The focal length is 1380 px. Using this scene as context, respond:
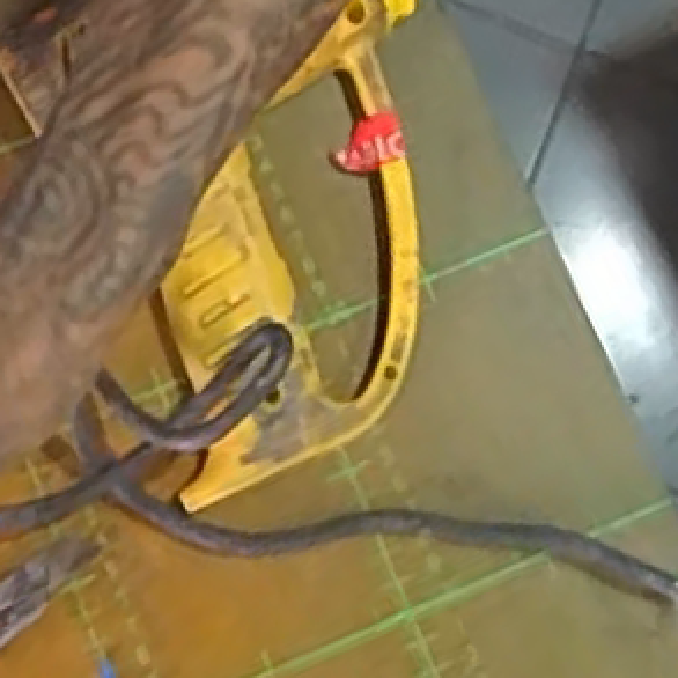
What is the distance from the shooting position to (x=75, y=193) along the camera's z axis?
32.0cm

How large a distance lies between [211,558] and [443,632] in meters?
0.082

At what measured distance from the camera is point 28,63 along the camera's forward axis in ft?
1.490

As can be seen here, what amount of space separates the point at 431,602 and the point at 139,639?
10.0 centimetres

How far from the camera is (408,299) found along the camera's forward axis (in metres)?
0.484

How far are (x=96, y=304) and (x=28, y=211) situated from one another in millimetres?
29

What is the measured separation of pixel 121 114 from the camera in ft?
1.050

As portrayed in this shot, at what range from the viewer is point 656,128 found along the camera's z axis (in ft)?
4.562

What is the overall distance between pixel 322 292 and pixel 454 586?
0.109 m

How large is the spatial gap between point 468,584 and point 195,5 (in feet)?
0.799

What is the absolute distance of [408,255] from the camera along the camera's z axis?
19.17 inches

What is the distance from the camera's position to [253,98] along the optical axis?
326mm

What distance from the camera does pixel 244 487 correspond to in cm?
47.2

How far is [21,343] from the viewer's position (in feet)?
1.003

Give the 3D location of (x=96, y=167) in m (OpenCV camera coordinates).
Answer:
(-0.057, -0.040, 0.321)

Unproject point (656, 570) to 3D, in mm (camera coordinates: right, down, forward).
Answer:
(105, 76, 477)

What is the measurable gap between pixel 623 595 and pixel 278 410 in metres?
0.134

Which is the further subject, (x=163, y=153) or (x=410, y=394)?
(x=410, y=394)

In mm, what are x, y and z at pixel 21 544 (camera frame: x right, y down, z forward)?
(-108, 69, 473)
